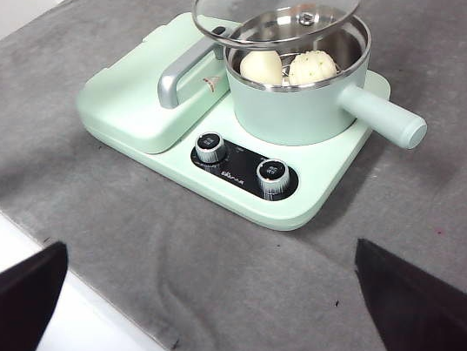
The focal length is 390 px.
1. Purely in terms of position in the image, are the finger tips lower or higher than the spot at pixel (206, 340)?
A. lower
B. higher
B
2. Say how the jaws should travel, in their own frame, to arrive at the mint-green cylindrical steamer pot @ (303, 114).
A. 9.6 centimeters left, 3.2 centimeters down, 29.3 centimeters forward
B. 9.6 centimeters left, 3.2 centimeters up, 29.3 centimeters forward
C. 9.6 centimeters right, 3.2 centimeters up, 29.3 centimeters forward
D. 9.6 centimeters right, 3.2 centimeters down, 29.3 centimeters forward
D
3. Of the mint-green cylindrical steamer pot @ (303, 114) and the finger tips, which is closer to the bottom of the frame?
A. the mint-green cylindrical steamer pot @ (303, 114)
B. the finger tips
B
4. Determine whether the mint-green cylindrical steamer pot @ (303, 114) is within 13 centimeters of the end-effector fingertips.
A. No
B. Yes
A
